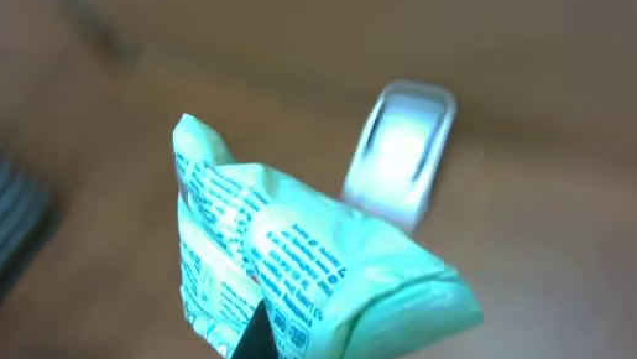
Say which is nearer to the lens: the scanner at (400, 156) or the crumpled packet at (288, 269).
the crumpled packet

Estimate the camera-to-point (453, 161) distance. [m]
0.518 meters

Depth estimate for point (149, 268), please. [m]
0.534 meters

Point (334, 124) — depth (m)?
0.594 meters

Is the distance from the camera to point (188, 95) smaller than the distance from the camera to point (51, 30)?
yes

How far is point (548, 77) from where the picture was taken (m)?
0.384 meters

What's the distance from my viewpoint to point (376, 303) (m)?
0.068 meters

